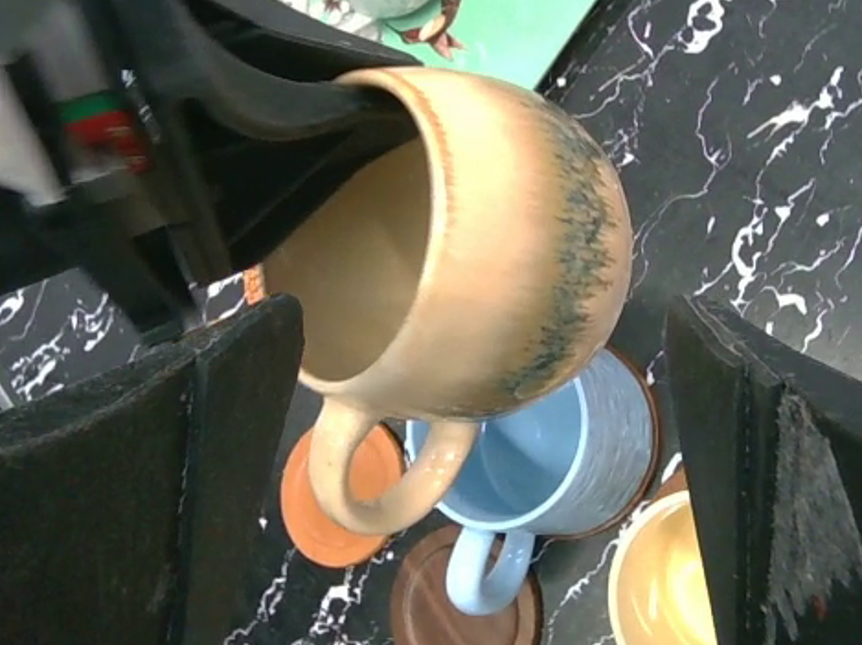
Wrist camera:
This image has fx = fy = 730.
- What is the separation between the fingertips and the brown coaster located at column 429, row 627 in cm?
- 32.2 cm.
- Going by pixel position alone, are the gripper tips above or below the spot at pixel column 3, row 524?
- Above.
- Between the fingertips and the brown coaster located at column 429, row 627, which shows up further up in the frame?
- The fingertips.
